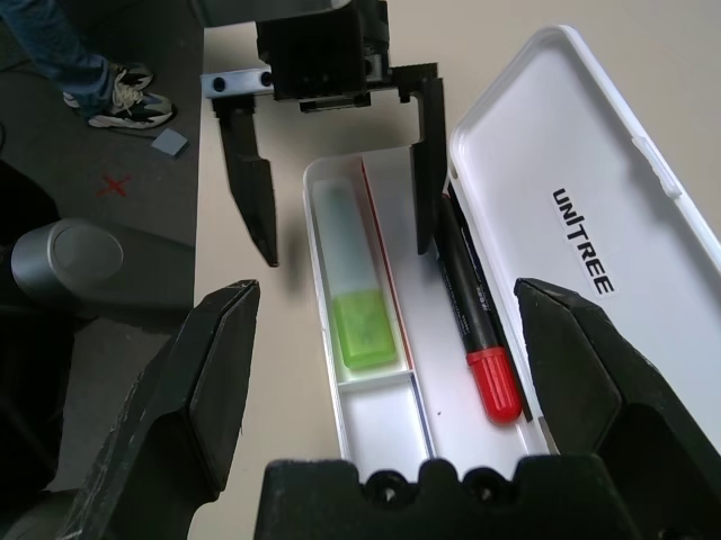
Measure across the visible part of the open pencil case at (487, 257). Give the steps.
Actual size ≈ 16.9 cm
Endpoints: (316, 282), (708, 227)
Size in the image = sqrt((708 - 316)^2 + (282 - 227)^2) = 396 px
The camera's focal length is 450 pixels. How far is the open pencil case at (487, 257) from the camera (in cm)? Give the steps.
Depth = focal length * actual size / size in the image = 450 * 16.9 / 396 = 19.2 cm
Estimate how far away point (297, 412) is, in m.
0.21
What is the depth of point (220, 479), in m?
0.09
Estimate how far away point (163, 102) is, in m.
1.24
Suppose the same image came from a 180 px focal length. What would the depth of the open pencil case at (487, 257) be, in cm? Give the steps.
Depth = focal length * actual size / size in the image = 180 * 16.9 / 396 = 7.7 cm
